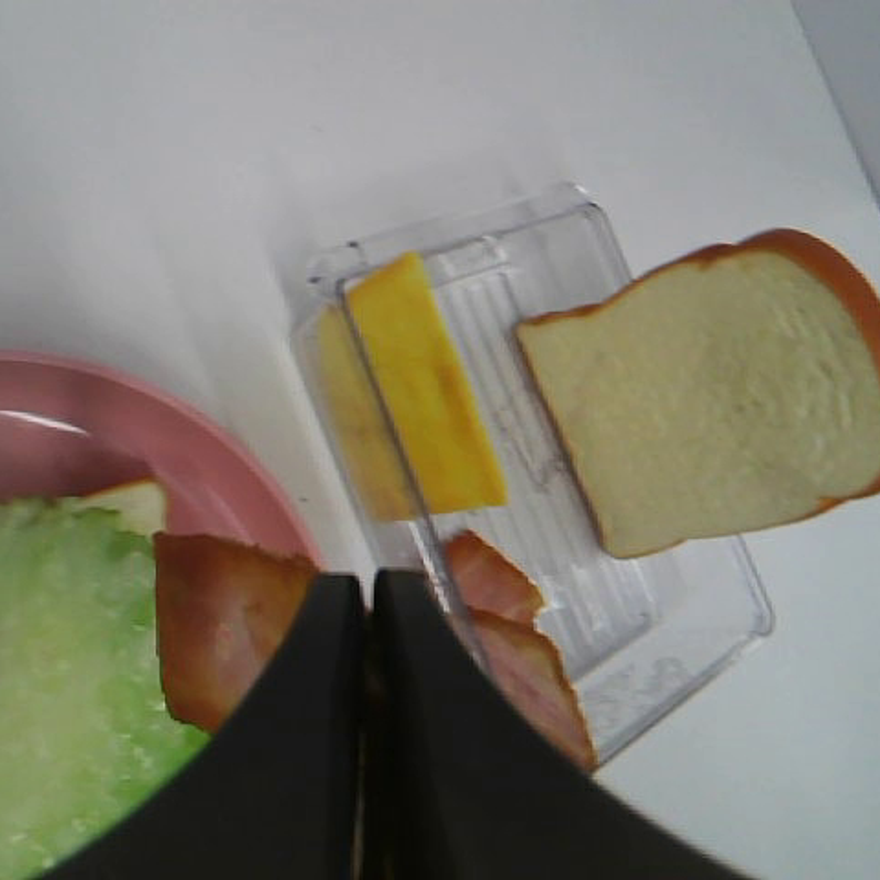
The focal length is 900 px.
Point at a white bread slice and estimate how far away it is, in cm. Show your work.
Location: (734, 395)
Edges: (677, 261), (782, 521)
Size in the image = sqrt((782 - 677)^2 + (521 - 261)^2) = 280 px
True size ≈ 9.8 cm
Depth = focal length * true size / size in the image = 900 * 9.8 / 280 = 31.5 cm
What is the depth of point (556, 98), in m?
0.446
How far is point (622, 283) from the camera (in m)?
0.373
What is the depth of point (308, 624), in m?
0.101
